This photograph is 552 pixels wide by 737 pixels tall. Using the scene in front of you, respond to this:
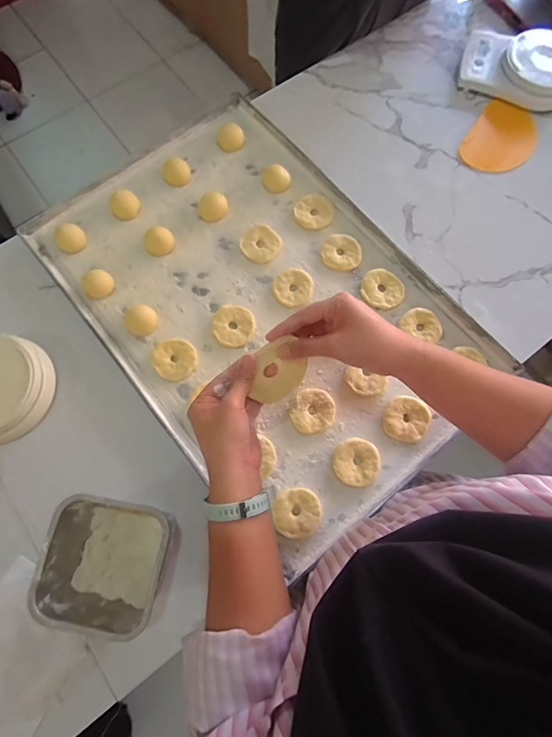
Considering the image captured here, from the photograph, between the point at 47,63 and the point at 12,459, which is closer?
the point at 12,459

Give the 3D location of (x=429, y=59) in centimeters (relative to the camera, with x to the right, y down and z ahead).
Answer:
(27.2, -54.6, 67.7)

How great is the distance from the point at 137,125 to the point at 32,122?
1.390 ft

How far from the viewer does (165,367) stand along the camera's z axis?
51.2 centimetres

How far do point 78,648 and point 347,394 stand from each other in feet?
1.387

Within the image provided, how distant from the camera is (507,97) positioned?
0.638 m

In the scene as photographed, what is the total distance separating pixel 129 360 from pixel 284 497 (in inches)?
10.80

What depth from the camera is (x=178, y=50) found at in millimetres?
1722

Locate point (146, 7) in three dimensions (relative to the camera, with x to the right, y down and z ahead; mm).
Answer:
(-624, -1738, 1843)

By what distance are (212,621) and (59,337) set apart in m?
0.413

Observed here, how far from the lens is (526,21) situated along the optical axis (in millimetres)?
685

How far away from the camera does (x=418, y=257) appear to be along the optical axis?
0.564 meters

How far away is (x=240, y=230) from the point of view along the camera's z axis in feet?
1.901

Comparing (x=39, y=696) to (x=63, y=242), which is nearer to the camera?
(x=39, y=696)

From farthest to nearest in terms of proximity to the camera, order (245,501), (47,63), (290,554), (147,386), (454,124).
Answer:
(47,63) → (454,124) → (147,386) → (290,554) → (245,501)

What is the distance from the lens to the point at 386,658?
0.198 m

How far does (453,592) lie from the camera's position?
0.198 metres

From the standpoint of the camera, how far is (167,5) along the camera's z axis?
179.8 centimetres

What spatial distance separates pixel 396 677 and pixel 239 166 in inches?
25.35

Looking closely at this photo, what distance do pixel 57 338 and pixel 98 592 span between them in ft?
1.074

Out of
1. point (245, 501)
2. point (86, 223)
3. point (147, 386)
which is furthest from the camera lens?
point (86, 223)

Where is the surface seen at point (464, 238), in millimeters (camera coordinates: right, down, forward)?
(282, -195, 573)
